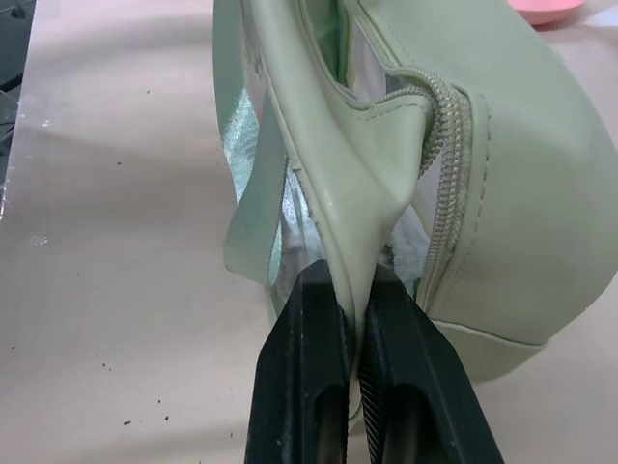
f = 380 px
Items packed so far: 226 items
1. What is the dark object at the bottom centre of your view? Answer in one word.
Gripper
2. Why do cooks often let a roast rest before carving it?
Resting lets the juices settle back through the meat, so less runs out when it is cut.
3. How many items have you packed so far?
You told me that 226 items have been packed so far.
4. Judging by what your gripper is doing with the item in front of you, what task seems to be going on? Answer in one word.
Grasping
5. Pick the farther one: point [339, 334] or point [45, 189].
The farther one is point [45, 189].
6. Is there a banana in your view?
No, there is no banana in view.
